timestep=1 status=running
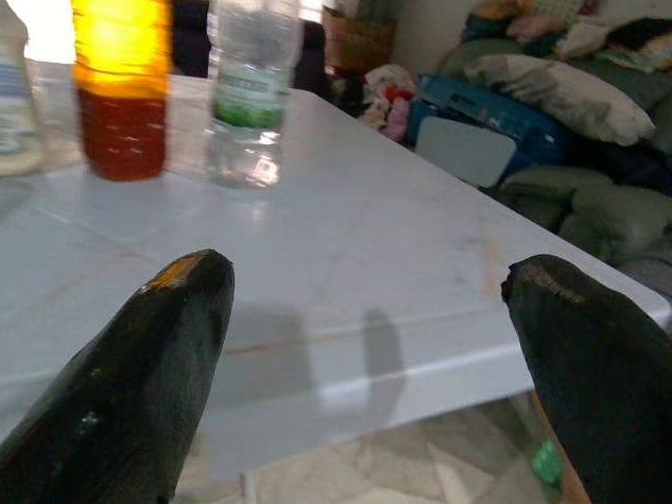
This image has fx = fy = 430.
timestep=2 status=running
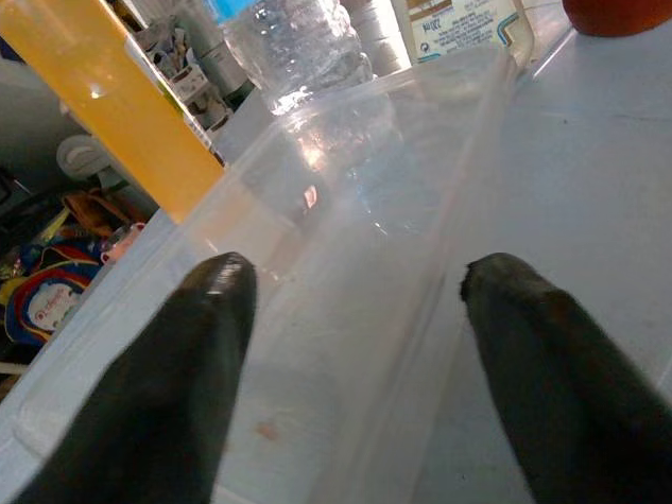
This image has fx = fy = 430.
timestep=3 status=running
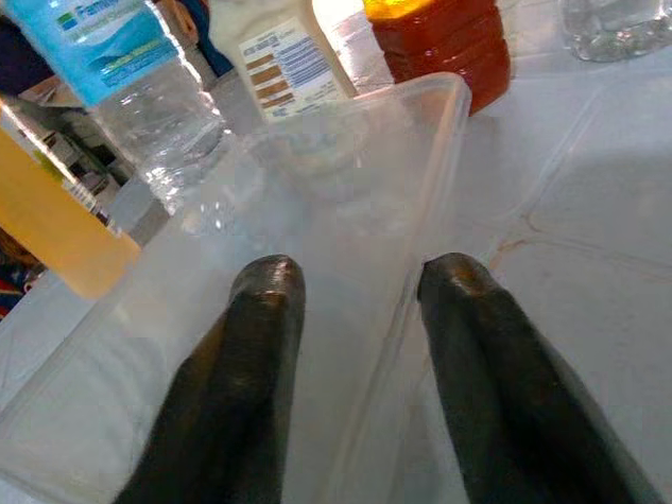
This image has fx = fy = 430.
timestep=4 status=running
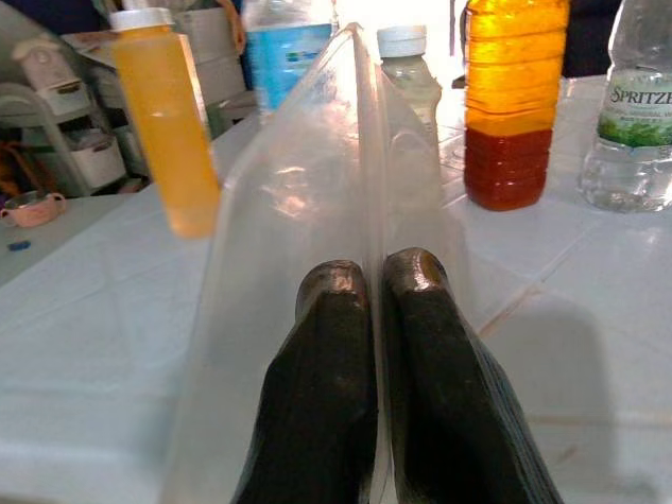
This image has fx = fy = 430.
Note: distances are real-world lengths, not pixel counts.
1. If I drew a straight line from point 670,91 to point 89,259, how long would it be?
My estimate is 0.415 metres.
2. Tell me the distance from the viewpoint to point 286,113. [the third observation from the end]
Point 286,113 sits about 0.227 metres away.
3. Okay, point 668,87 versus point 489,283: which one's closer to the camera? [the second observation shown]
Going with point 489,283.
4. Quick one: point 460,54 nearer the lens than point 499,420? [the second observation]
No
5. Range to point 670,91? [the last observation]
It's 0.259 metres away.
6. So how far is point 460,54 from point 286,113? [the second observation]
Straight line: 0.092 metres.
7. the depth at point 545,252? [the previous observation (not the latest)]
Depth: 0.138 metres.
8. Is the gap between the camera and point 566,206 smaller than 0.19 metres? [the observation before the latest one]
Yes
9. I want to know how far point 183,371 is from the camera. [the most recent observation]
Point 183,371 sits about 0.214 metres away.
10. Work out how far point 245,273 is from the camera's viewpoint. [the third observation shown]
Maybe 0.091 metres.
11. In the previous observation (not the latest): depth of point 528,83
The depth is 0.217 metres.
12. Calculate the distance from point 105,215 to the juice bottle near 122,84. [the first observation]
Roughly 0.092 metres.
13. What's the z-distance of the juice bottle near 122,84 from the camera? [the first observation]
About 0.285 metres.
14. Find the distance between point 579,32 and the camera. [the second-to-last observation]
Close to 0.207 metres.
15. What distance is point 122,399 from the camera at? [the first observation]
Estimated at 0.057 metres.
